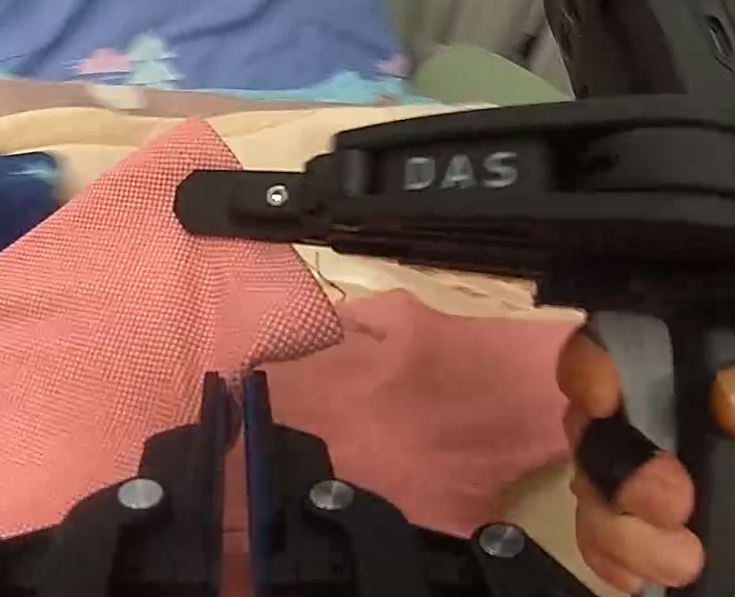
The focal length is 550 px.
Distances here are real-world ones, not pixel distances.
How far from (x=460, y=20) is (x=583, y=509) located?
55.31 inches

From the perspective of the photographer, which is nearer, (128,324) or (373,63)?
(128,324)

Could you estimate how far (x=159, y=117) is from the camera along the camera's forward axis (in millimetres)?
553

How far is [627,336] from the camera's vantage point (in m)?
0.112

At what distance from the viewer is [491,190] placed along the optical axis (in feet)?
0.270

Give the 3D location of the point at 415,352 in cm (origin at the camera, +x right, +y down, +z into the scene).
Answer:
(2.9, 3.1, 31.9)

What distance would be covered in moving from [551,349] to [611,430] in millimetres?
283

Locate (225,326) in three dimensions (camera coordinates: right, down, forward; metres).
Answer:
(-0.040, 0.008, 0.154)

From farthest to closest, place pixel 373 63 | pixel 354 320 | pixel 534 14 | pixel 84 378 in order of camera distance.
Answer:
pixel 534 14
pixel 373 63
pixel 354 320
pixel 84 378

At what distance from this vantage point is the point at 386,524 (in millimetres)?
80

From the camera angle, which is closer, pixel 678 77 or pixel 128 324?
pixel 678 77

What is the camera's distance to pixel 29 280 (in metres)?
0.152

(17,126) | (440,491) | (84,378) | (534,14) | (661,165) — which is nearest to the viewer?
(661,165)

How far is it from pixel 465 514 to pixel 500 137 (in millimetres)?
216

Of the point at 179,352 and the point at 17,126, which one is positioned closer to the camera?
the point at 179,352

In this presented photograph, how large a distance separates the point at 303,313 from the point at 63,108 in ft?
1.361

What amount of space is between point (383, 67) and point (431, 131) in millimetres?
1059

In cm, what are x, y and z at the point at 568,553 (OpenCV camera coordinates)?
(11.2, 13.3, 25.4)

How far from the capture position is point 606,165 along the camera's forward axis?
7.6 centimetres

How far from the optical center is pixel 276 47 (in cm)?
90.6

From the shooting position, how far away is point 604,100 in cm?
7.5

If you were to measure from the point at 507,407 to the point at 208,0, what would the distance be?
84.3cm

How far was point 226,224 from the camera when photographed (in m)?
0.142
